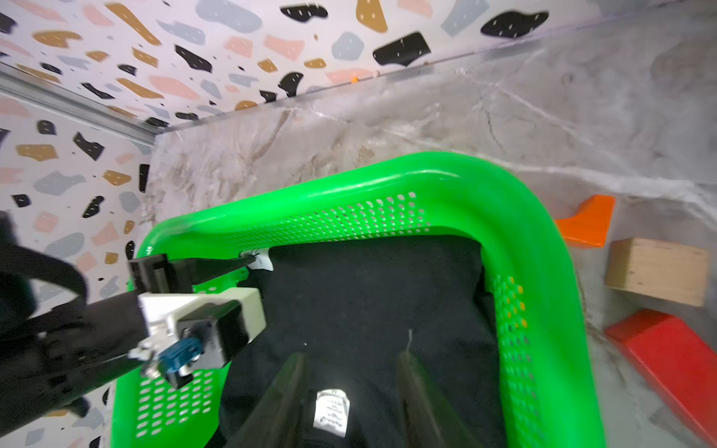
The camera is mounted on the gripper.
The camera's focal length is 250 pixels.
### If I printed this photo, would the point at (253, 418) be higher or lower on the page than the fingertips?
lower

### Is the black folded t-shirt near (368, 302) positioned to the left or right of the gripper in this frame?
right

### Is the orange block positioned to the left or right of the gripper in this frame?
right

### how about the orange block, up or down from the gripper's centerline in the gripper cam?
up

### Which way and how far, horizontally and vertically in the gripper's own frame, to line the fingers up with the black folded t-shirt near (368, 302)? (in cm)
1.1 right, then 5.7 down

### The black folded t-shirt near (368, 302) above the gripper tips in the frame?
yes

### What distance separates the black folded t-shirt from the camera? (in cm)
20.3

